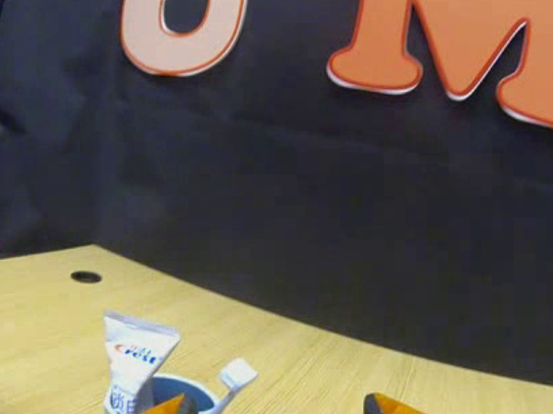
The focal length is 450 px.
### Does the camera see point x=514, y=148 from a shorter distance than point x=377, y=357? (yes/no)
yes

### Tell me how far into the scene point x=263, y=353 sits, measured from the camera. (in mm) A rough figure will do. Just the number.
540

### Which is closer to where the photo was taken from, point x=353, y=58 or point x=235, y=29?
point x=353, y=58

